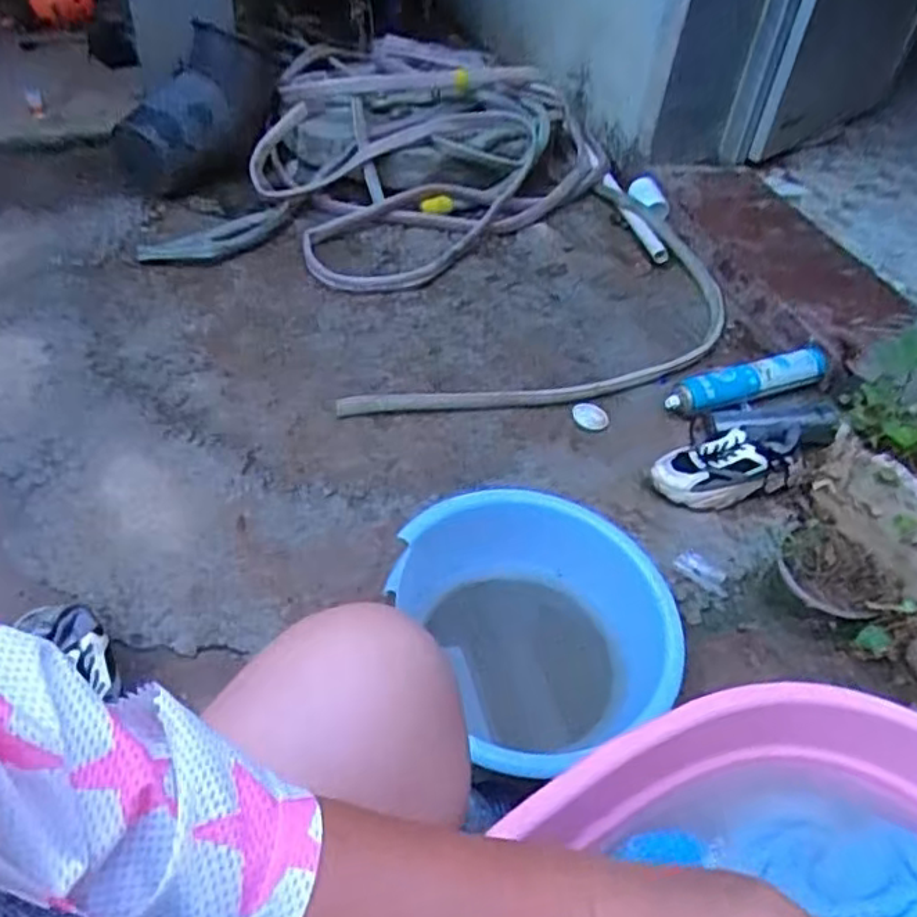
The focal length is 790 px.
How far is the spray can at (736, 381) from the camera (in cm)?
132.1
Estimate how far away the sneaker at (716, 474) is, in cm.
118.9
